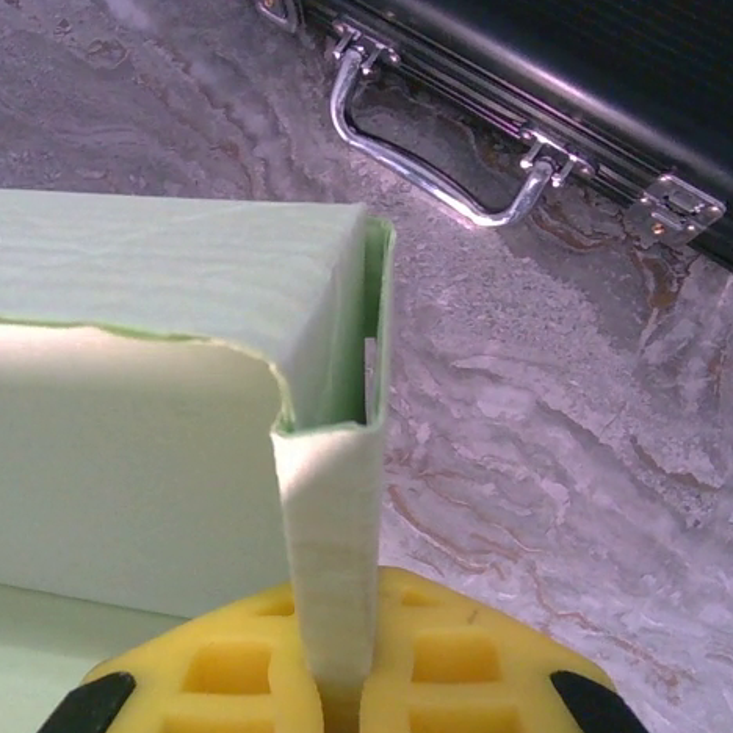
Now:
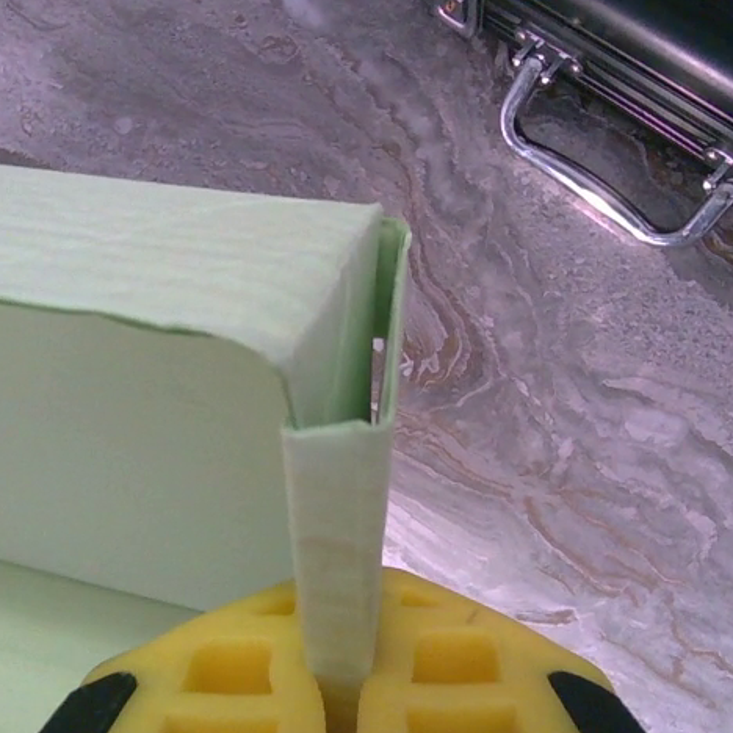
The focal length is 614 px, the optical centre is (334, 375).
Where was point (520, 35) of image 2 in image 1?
[338, 28]
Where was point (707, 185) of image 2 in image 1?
[524, 164]
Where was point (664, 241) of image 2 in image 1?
[495, 222]
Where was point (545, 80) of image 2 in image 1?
[366, 71]
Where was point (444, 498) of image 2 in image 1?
hidden
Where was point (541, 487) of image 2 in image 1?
[403, 474]
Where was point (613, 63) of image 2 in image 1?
[424, 51]
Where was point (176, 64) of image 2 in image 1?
out of view
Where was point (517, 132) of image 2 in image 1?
[349, 124]
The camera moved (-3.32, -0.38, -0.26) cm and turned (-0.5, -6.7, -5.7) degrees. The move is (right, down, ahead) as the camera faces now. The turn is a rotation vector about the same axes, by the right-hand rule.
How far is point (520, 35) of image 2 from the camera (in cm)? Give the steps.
Match in image 1: (338, 28)
Lens distortion: small
Without the rotation = (338, 28) rotated by (0.5, 6.7, 5.7) degrees = (446, 23)
Parallax in x = 446 - 520 = -74 px
Pixels from centre = 446 - 334 = 112 px
Depth = (focal length * move right - pixels from centre * move ahead) / parallax = (614 * (-3.32) - 112 * (-0.26)) / (-74) = (-2038.48 - (-29.12)) / (-74) = -2009.36 / (-74) = 27.2 cm
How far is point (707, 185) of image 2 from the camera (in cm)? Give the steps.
Match in image 1: (524, 164)
Lens distortion: small
Without the rotation = (524, 164) rotated by (0.5, 6.7, 5.7) degrees = (628, 173)
Parallax in x = 628 - 707 = -79 px
Pixels from centre = 628 - 334 = 294 px
Depth = (focal length * move right - pixels from centre * move ahead) / parallax = (614 * (-3.32) - 294 * (-0.26)) / (-79) = (-2038.48 - (-76.44)) / (-79) = -1962.04 / (-79) = 24.8 cm
